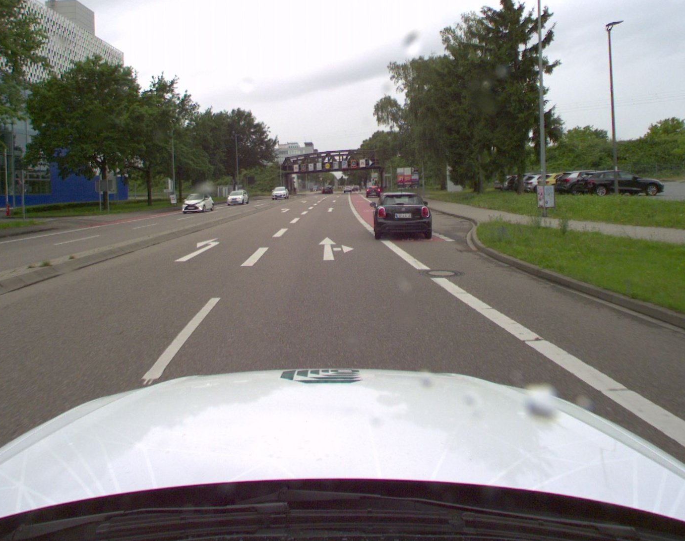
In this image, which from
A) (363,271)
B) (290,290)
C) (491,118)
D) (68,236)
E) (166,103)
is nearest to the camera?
(290,290)

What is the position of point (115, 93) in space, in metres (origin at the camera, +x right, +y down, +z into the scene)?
(-21.34, -16.15, 41.86)

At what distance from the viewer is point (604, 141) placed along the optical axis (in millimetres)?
68969

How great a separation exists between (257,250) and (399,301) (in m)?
6.02

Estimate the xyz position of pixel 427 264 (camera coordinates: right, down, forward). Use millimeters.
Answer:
(1649, -153, 9668)

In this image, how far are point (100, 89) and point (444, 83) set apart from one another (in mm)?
31360

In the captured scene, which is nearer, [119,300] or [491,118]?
[119,300]

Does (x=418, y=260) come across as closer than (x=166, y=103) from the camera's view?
Yes

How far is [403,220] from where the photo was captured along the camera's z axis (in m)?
13.6

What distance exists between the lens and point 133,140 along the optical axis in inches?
1771

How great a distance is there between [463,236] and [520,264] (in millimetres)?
5528

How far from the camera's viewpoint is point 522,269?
909 centimetres

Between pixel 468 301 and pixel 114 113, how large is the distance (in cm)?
4248

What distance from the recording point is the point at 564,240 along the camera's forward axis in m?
11.6

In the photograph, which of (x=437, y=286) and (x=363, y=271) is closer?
(x=437, y=286)

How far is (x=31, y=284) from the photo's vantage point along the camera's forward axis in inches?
311

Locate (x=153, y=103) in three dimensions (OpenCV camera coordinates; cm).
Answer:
(-1726, -1484, 4097)

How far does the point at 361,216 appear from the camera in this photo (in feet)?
79.9

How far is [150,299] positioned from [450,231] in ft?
38.5

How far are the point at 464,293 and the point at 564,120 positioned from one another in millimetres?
25969

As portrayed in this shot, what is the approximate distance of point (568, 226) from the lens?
50.7 ft

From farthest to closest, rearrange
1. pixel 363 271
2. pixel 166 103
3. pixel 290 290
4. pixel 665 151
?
1. pixel 665 151
2. pixel 166 103
3. pixel 363 271
4. pixel 290 290

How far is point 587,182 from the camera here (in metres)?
26.9
